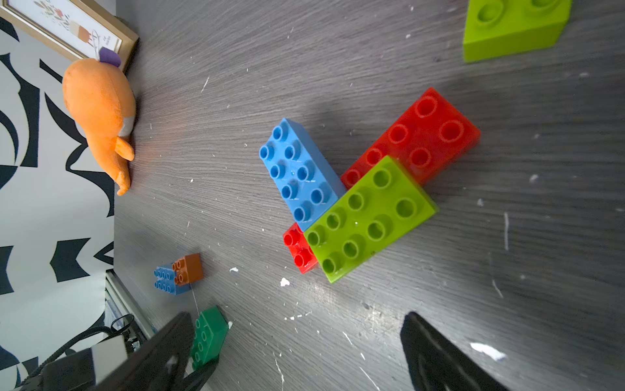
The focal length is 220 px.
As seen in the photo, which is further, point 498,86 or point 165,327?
point 498,86

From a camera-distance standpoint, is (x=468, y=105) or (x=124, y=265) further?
(x=124, y=265)

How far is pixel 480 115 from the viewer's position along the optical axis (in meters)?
0.111

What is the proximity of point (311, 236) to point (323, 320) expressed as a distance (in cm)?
8.3

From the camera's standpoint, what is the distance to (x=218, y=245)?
266 millimetres

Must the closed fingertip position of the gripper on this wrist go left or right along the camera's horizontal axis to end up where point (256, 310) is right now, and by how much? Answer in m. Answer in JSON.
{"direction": "left", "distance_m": 0.046}

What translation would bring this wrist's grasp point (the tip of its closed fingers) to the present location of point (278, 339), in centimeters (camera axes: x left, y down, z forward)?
(2.2, 7.3, 10.9)

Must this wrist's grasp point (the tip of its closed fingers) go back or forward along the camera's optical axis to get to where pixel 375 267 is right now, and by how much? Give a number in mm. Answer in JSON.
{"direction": "forward", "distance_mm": 51}

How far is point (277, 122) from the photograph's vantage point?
0.659ft

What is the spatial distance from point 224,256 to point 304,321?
124 mm

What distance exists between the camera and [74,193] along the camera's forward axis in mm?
570

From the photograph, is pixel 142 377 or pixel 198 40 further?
pixel 198 40

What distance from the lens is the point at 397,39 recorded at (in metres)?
0.135

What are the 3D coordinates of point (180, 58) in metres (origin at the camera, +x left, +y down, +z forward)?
(0.178, -0.192, 0.324)

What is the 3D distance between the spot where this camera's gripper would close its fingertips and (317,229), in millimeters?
45

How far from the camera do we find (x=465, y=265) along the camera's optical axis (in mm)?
115

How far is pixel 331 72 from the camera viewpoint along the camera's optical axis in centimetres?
16.4

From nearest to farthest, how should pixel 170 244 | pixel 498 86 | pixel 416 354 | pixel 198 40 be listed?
pixel 416 354
pixel 498 86
pixel 198 40
pixel 170 244

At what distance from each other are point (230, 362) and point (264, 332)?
0.260 ft

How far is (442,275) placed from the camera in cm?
12.2

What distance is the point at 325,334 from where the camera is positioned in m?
0.171

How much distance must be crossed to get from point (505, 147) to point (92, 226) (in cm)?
85.0

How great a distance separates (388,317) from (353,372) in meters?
0.051

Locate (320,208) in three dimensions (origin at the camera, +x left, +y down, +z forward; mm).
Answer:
(-11, 6, 126)

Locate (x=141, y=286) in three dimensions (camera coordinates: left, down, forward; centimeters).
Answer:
(33.4, 17.3, 45.7)

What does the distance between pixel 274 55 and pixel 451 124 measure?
0.167 m

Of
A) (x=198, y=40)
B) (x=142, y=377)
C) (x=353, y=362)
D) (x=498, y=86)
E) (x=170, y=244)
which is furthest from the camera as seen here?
(x=170, y=244)
